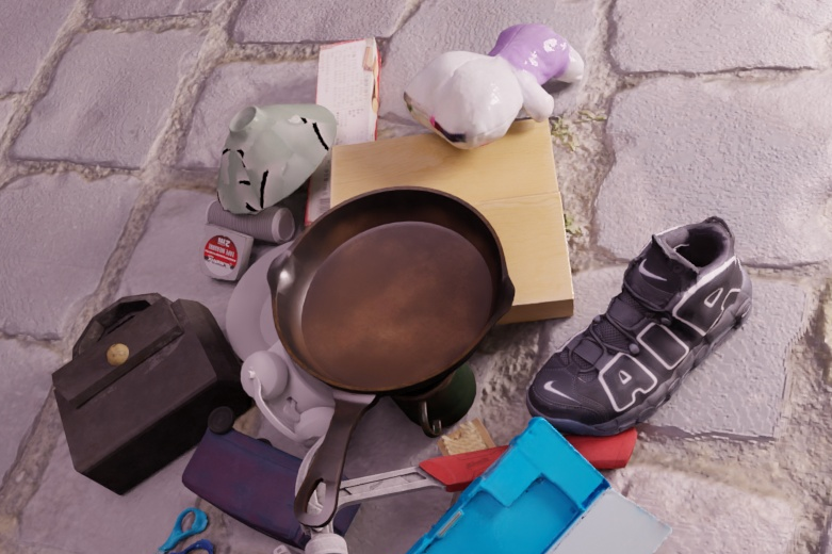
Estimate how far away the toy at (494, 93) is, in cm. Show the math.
Edges: (414, 119), (577, 52)
Real size across the line of sight ~ 19.4 cm
Size in pixels = sqrt((577 - 414)**2 + (119 - 52)**2) = 176 px
Focal length ~ 980 px
Distance = focal length * real size / size in pixels = 980 * 19.4 / 176 = 108.0 cm
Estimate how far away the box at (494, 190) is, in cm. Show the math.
Edges: (330, 202), (562, 202)
Real size across the line of sight ~ 24.7 cm
Size in pixels = 562 - 330 = 232 px
Distance = focal length * real size / size in pixels = 980 * 24.7 / 232 = 104.3 cm
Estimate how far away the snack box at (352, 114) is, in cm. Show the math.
Edges: (339, 41), (325, 212)
Real size across the line of sight ~ 20.6 cm
Size in pixels = sqrt((339 - 325)**2 + (212 - 41)**2) = 172 px
Distance = focal length * real size / size in pixels = 980 * 20.6 / 172 = 117.4 cm
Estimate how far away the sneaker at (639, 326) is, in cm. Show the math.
Edges: (730, 229), (557, 430)
Real size across the line of sight ~ 23.6 cm
Size in pixels = sqrt((730 - 557)**2 + (430 - 229)**2) = 265 px
Distance = focal length * real size / size in pixels = 980 * 23.6 / 265 = 87.3 cm
